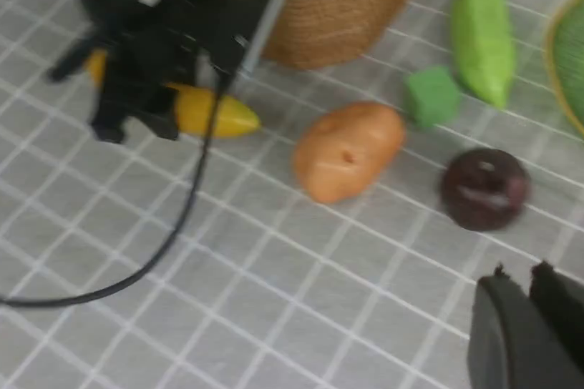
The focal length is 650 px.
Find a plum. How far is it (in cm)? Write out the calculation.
Position in the image: (484, 189)
Edges: (485, 148), (485, 230)
Size in the image = 230 − 148 = 82 px
Real size ≈ 6.0 cm
Distance from the camera = focal length × real size ÷ size in the image = 650 × 6.0 ÷ 82 = 47.6 cm
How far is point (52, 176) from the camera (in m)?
0.561
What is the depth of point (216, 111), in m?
0.482
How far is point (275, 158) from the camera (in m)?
0.547
